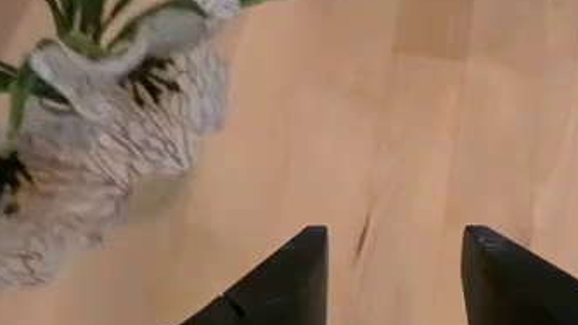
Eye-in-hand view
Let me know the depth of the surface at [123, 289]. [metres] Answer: 0.299
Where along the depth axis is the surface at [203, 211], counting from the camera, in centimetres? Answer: 31.4
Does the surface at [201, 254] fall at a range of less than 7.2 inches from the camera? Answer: No
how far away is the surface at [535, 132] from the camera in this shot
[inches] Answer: 12.9
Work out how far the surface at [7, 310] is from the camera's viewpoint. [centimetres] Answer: 29.7
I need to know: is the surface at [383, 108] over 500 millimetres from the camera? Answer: No
